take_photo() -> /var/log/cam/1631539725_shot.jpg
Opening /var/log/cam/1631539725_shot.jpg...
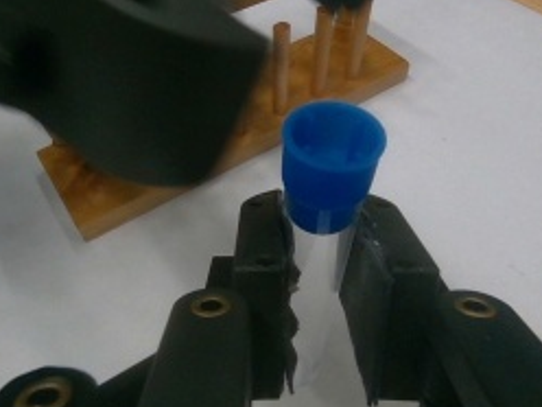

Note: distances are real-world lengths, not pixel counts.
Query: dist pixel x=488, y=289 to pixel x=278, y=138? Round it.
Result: about 14 cm
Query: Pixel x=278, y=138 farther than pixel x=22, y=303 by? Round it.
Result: about 6 cm
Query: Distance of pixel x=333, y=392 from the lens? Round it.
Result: about 20 cm
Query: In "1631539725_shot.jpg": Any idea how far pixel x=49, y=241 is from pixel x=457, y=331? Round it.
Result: about 24 cm
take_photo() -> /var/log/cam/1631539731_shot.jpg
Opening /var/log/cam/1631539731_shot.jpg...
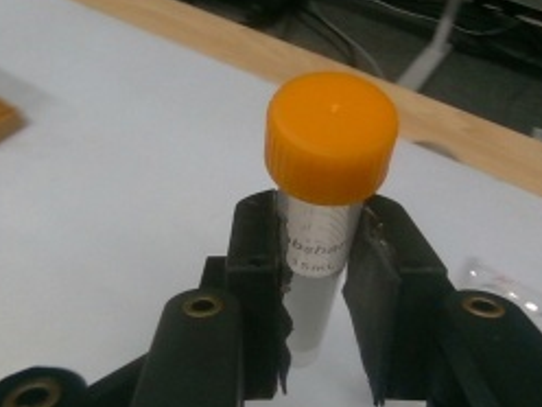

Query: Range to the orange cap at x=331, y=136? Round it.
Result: about 6 cm
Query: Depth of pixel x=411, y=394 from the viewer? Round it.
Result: about 8 cm
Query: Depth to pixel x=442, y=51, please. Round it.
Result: about 162 cm
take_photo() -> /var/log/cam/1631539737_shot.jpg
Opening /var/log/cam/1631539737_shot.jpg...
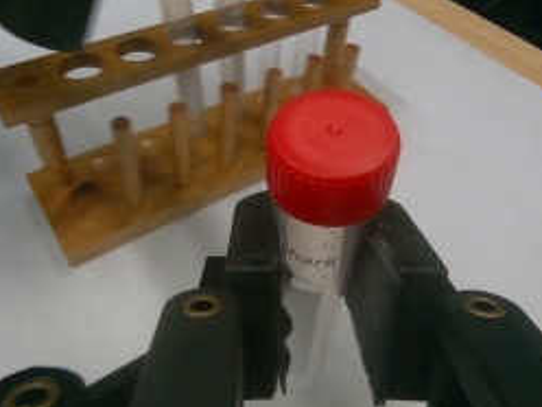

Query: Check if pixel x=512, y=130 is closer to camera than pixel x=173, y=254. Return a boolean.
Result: false
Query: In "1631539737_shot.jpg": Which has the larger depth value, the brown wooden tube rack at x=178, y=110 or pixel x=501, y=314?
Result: the brown wooden tube rack at x=178, y=110
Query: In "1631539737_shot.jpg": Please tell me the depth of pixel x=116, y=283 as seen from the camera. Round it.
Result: about 25 cm
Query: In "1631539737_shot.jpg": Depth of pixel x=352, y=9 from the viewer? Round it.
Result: about 30 cm
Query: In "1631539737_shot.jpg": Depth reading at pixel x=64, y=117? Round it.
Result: about 34 cm
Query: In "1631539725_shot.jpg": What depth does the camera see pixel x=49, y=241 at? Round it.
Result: about 25 cm
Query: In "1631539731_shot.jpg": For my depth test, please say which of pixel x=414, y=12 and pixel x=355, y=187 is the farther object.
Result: pixel x=414, y=12
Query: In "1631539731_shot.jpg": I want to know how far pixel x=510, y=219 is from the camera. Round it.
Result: about 32 cm
